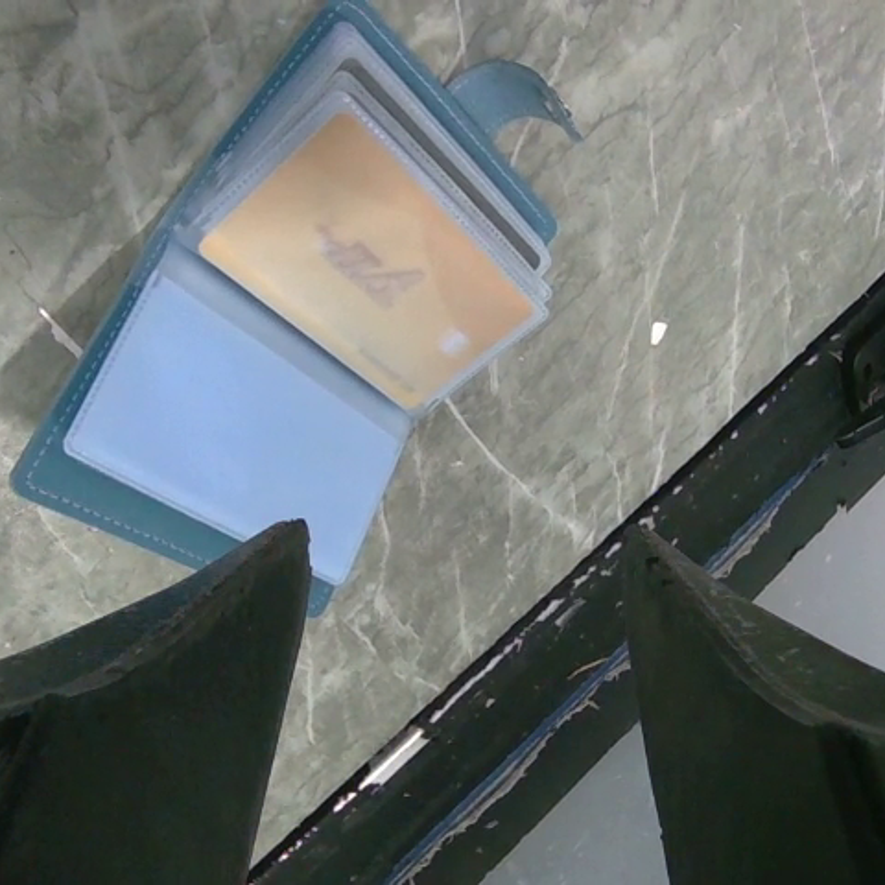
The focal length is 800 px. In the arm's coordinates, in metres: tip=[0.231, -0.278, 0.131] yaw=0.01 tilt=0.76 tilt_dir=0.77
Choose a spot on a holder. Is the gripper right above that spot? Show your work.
Holder: at (205, 404)
Going straight down, the gripper lands at: (275, 395)
Offset right in the image ≈ -0.020 m
Offset up in the image ≈ 0.002 m
Image right, in the arm's axes = (cos(yaw), sin(yaw)) = (cos(0.01), sin(0.01)) = (1.000, 0.010)
Image up, in the arm's axes = (-sin(yaw), cos(yaw)) = (-0.010, 1.000)
Move = offset right × image right + offset up × image up = -0.020 × (1.000, 0.010) + 0.002 × (-0.010, 1.000) = (-0.020, 0.002) m
Goal = tip + move = (0.231, -0.278) + (-0.020, 0.002) = (0.211, -0.276) m
Length of the move = √((-0.020)² + 0.002²) = 0.02010 m
Lined up (within 0.02 m)? 0.02010 ≥ 0.02, so no
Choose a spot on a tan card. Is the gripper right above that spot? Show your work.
Tan card: at (371, 249)
Going straight down, the gripper lands at: (275, 395)
Offset right in the image ≈ 0.028 m
Offset up in the image ≈ 0.039 m
Image right, in the arm's axes = (cos(yaw), sin(yaw)) = (cos(0.01), sin(0.01)) = (1.000, 0.010)
Image up, in the arm's axes = (-sin(yaw), cos(yaw)) = (-0.010, 1.000)
Move = offset right × image right + offset up × image up = 0.028 × (1.000, 0.010) + 0.039 × (-0.010, 1.000) = (0.028, 0.039) m
Goal = tip + move = (0.231, -0.278) + (0.028, 0.039) = (0.259, -0.239) m
Length of the move = √(0.028² + 0.039²) = 0.048 m
Lined up (within 0.02 m)? 0.048 ≥ 0.02, so no
